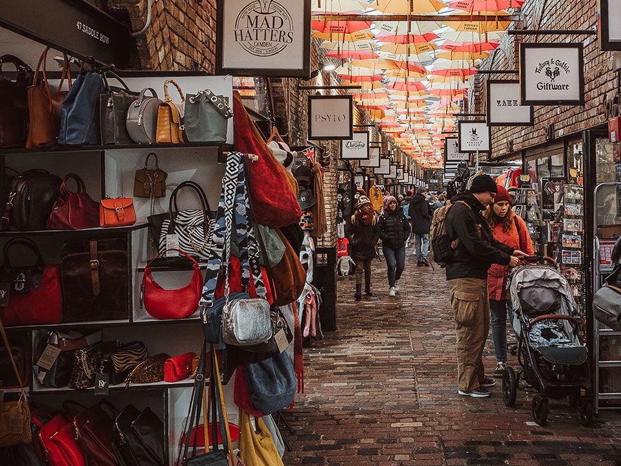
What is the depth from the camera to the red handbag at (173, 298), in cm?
360.7
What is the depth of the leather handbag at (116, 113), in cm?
357.0
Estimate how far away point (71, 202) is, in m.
3.549
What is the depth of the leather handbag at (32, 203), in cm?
349.4
